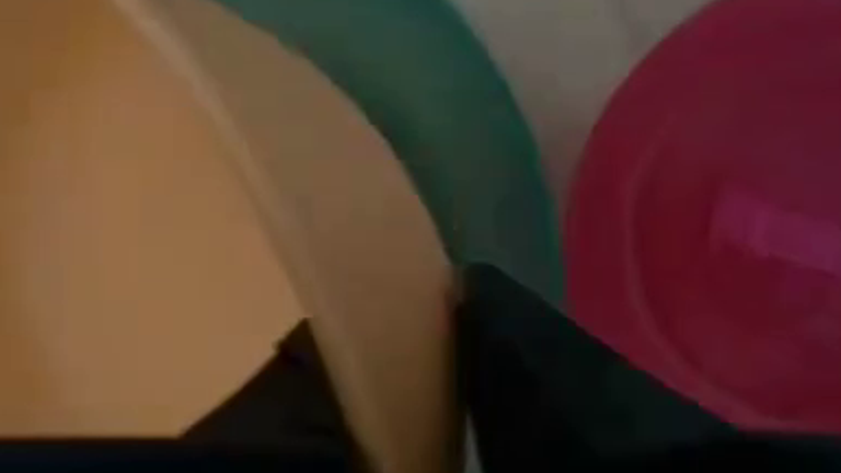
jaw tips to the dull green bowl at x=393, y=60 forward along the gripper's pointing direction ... 105 millimetres
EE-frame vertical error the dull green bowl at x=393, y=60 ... Up: 14 millimetres
